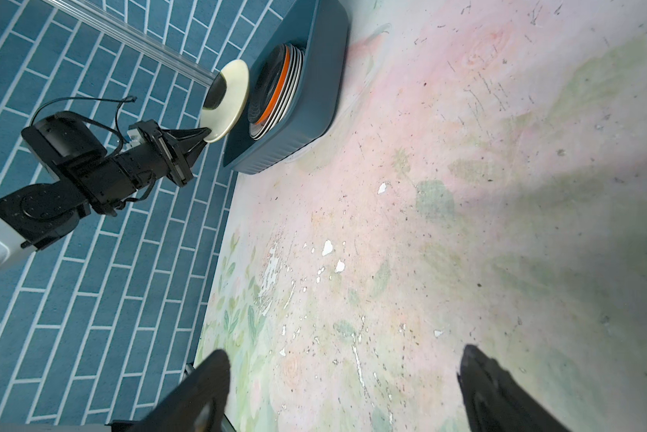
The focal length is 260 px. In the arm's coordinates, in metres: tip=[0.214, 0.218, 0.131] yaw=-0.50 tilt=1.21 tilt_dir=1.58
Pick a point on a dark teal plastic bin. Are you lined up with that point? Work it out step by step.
Dark teal plastic bin: pixel (314, 26)
Spot straight below the gripper: (490, 358)
Error right in the image ≈ -0.093 m
Error up in the image ≈ 0.373 m
Image right, in the arm's axes = (cos(yaw), sin(yaw)) = (cos(-0.50), sin(-0.50)) = (0.878, -0.479)
Image up, in the arm's axes = (-sin(yaw), cos(yaw)) = (0.479, 0.878)
Move = error right × image right + error up × image up = -0.093 × (0.878, -0.479) + 0.373 × (0.479, 0.878) = (0.097, 0.372) m
Goal = tip + move = (0.214, 0.218) + (0.097, 0.372) = (0.311, 0.590) m
Length of the move = √(0.097² + 0.372²) = 0.384 m
Lined up (within 0.02 m)? 0.384 ≥ 0.02, so no
